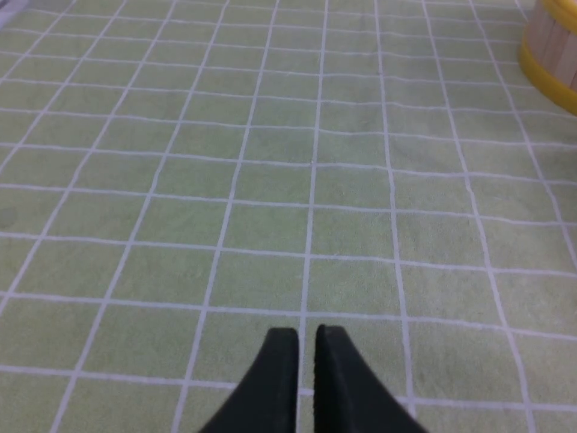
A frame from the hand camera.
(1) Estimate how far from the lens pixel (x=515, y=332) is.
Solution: Roughly 26 centimetres from the viewpoint.
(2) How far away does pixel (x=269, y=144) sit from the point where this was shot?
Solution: About 36 centimetres.
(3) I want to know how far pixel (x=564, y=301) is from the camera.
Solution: Maybe 28 centimetres.
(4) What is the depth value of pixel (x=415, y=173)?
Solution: Depth: 35 centimetres.
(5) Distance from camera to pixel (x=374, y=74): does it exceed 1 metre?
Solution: No
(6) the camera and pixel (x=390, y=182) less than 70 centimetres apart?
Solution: Yes
